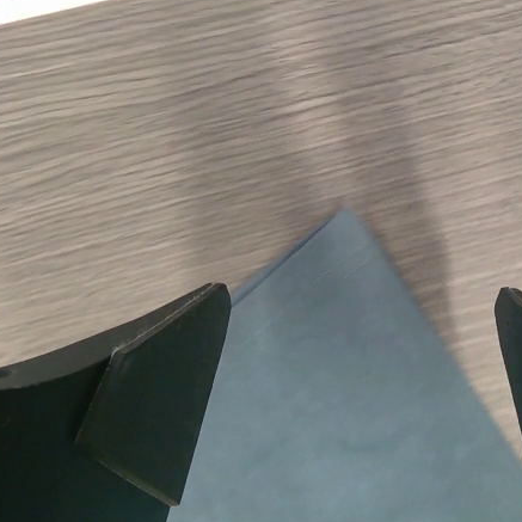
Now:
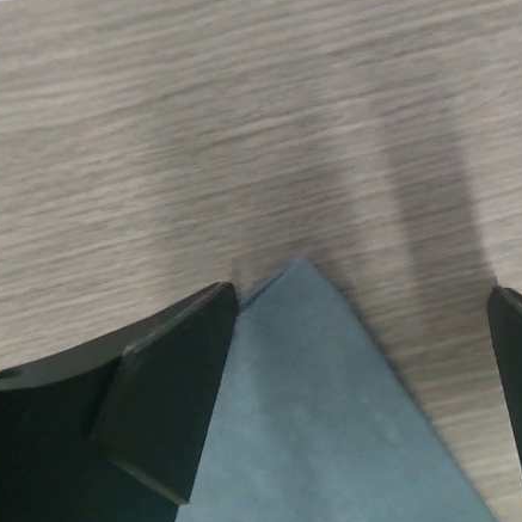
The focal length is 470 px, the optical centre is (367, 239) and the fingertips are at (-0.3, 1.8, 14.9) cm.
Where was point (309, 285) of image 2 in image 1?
[348, 233]
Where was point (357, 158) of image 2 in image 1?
[388, 130]
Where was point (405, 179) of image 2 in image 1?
[425, 148]
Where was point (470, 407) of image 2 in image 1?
[476, 335]
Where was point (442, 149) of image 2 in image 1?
[455, 125]
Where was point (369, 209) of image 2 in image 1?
[397, 171]
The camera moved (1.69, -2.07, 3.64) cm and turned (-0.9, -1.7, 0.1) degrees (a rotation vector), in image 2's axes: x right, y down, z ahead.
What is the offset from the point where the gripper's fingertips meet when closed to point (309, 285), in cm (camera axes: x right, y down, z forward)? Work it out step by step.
Same point in image 1: (348, 233)
Lens distortion: small
Corrected for the turn = (348, 233) rotated by (0.9, 1.7, -0.1) degrees = (362, 226)
Disparity in y = 226 - 285 = -59 px
Pixels from centre = 226 - 239 = -13 px
Depth = (focal length × move down - pixels from centre × move ahead) / disparity = (470 × (-2.07) - (-13) × 3.64) / (-59) = (-972.9 - (-47.32)) / (-59) = -925.58 / (-59) = 15.7 cm
Right of the camera = (x - centre x) × depth / focal length = (309 - 367) × 15.7 / 470 = -1.9 cm
Down from the camera = (y - centre y) × depth / focal length = (285 - 239) × 15.7 / 470 = 1.5 cm
Offset = (right, down, depth) - fingertips = (-1.9, 1.5, 15.7) - (-0.3, 1.8, 14.9) = (-1.6, -0.3, 0.8) cm
Between the fingers? maybe
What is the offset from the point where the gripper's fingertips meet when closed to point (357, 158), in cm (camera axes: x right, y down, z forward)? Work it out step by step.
Same point in image 1: (388, 130)
Lens distortion: small
Corrected for the turn = (388, 130) rotated by (0.9, 1.7, -0.1) degrees = (402, 122)
Disparity in x = 402 - 357 = 45 px
Pixels from centre = 402 - 367 = 35 px
Depth = (focal length × move right - pixels from centre × move ahead) / disparity = (470 × 1.69 - 35 × 3.64) / 45 = (794.3 - 127.4) / 45 = 666.9 / 45 = 14.8 cm
Right of the camera = (x - centre x) × depth / focal length = (357 - 367) × 14.8 / 470 = -0.3 cm
Down from the camera = (y - centre y) × depth / focal length = (158 - 239) × 14.8 / 470 = -2.6 cm
Offset = (right, down, depth) - fingertips = (-0.3, -2.6, 14.8) - (-0.3, 1.8, 14.9) = (0.0, -4.4, -0.1) cm
Between the fingers? no
